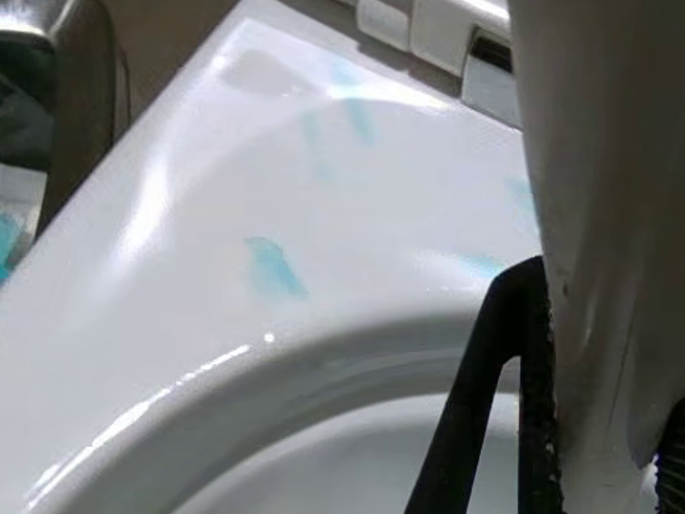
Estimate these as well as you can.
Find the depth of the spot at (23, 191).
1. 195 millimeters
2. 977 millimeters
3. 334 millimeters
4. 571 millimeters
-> 4. 571 millimeters
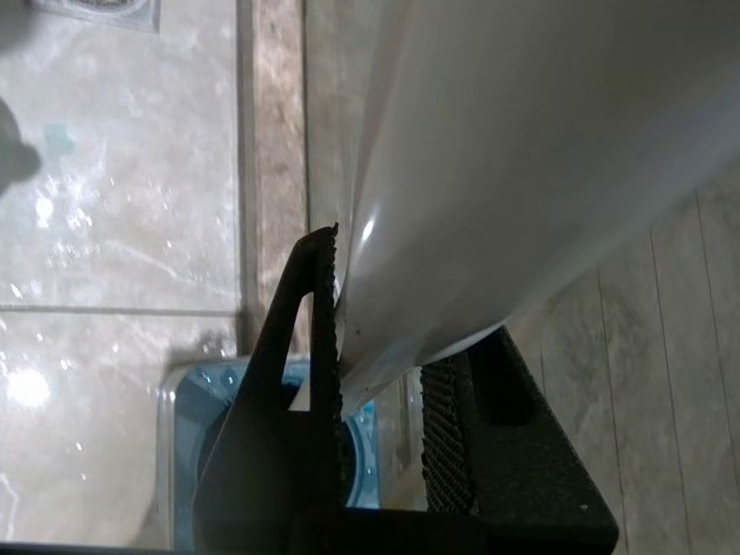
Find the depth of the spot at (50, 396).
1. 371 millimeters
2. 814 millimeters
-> 1. 371 millimeters
